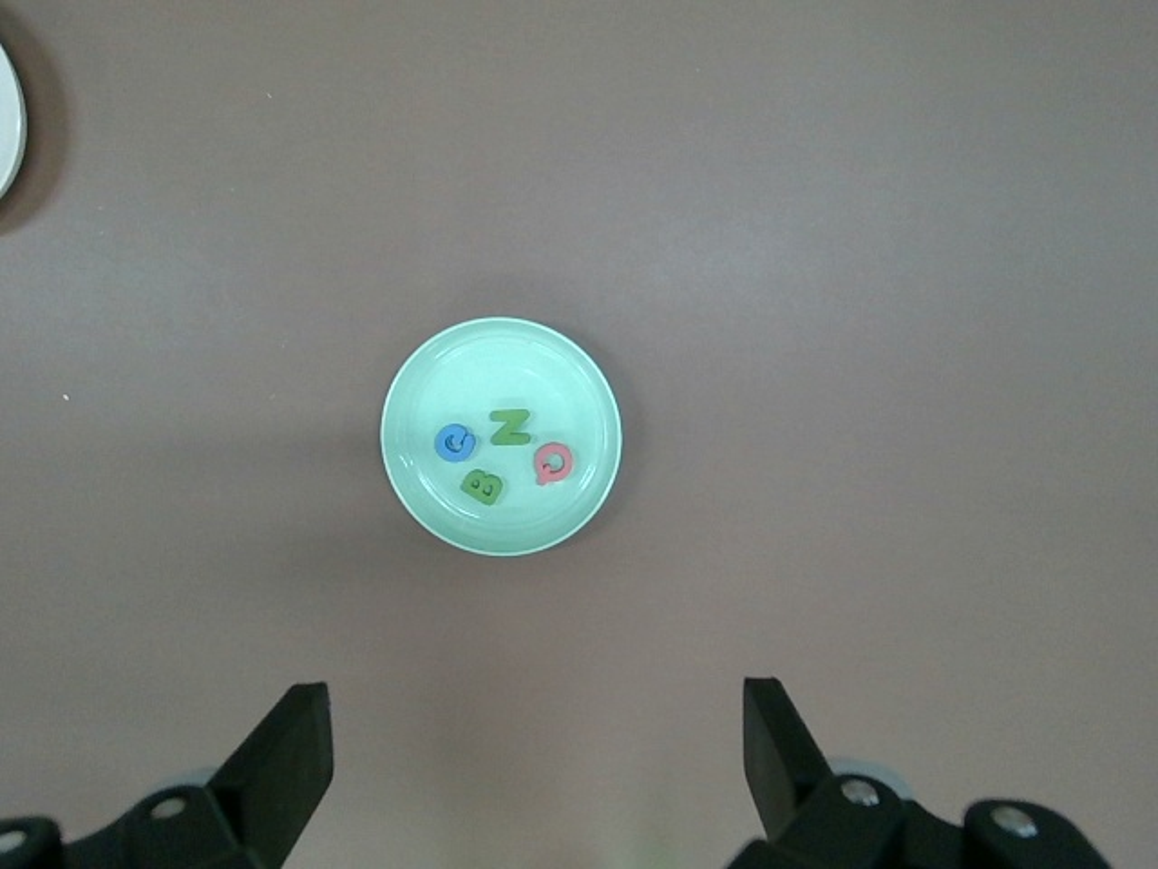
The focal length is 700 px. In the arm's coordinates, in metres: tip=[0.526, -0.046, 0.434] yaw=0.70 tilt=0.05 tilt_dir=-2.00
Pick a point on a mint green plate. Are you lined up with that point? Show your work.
Mint green plate: at (512, 489)
Spot straight below the gripper: (589, 437)
Error right in the picture ≈ -0.066 m
Error up in the picture ≈ -0.045 m
Picture right, in the arm's axes = (cos(yaw), sin(yaw)) = (cos(0.70), sin(0.70)) = (0.765, 0.644)
Picture up, in the arm's axes = (-sin(yaw), cos(yaw)) = (-0.644, 0.765)
Move = error right * picture right + error up * picture up = -0.066 * (0.765, 0.644) + (-0.045) * (-0.644, 0.765) = (-0.022, -0.077) m
New position = tip + move = (0.526, -0.046) + (-0.022, -0.077) = (0.504, -0.123) m
Distance to move = sqrt((-0.022)^2 + (-0.077)^2) = 0.080 m
Lined up (within 0.02 m)? 0.080 >= 0.02, so no
